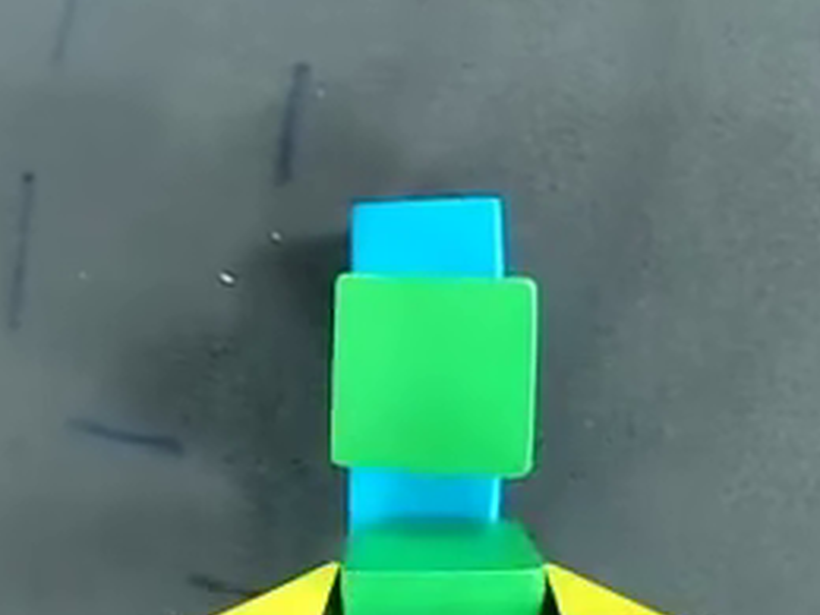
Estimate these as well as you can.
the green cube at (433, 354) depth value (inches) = 3.8
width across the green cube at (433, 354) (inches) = 1.2
